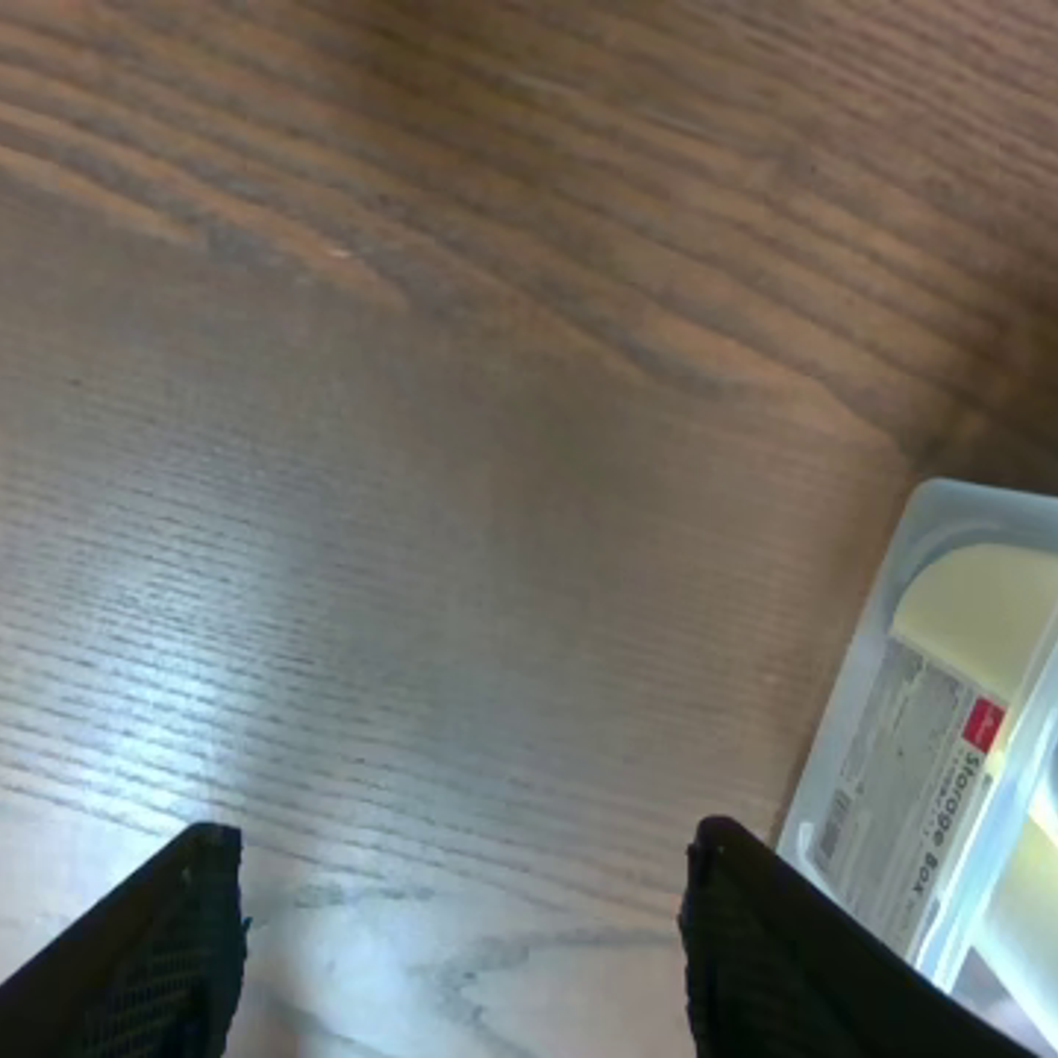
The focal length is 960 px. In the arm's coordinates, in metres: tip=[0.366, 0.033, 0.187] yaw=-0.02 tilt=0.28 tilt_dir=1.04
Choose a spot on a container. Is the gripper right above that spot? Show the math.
Container: at (980, 642)
Where the gripper would land: (349, 502)
Offset right in the picture ≈ 0.159 m
Offset up in the picture ≈ -0.025 m
Picture right, in the arm's axes = (cos(yaw), sin(yaw)) = (cos(-0.02), sin(-0.02)) = (1.000, -0.020)
Picture up, in the arm's axes = (-sin(yaw), cos(yaw)) = (0.020, 1.000)
Move = offset right × picture right + offset up × picture up = 0.159 × (1.000, -0.020) + (-0.025) × (0.020, 1.000) = (0.159, -0.028) m
New position = tip + move = (0.366, 0.033) + (0.159, -0.028) = (0.525, 0.005) m
Length of the move = √(0.159² + (-0.028)²) = 0.161 m
Lined up (within 0.02 m)? 0.161 ≥ 0.02, so no
